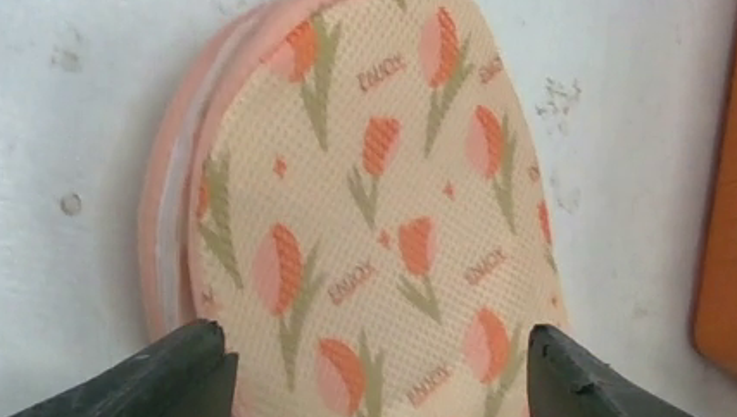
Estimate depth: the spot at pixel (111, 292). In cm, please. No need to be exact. about 24 centimeters
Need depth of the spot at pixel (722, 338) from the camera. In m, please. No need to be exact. about 0.41 meters
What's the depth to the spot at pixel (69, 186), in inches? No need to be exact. about 9 inches
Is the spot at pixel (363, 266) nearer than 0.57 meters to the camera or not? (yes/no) yes
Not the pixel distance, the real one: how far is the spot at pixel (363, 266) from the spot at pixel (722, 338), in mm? about 249 millimeters
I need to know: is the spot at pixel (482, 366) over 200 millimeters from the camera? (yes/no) yes
